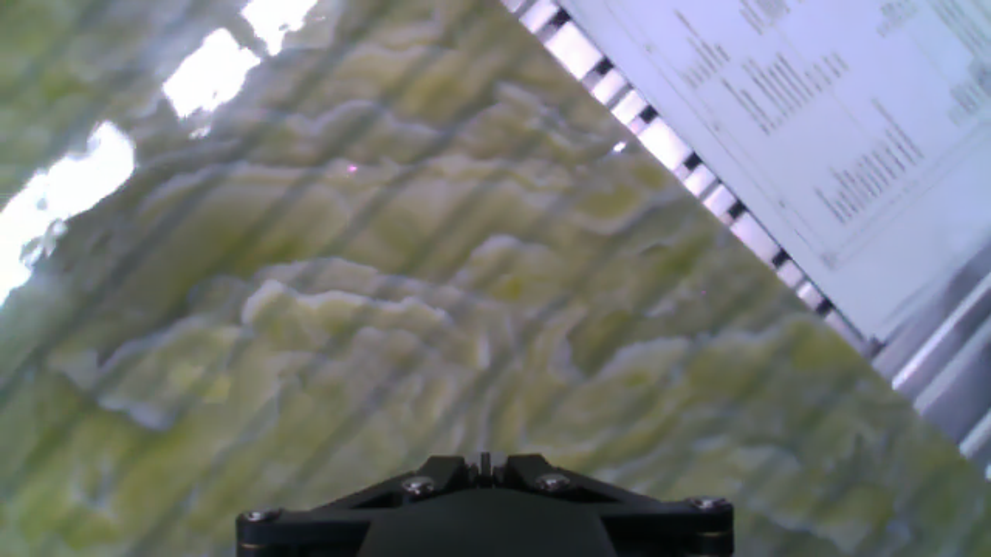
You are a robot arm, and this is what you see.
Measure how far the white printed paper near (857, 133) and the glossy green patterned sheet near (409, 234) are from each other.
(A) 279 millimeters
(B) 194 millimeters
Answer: (A)
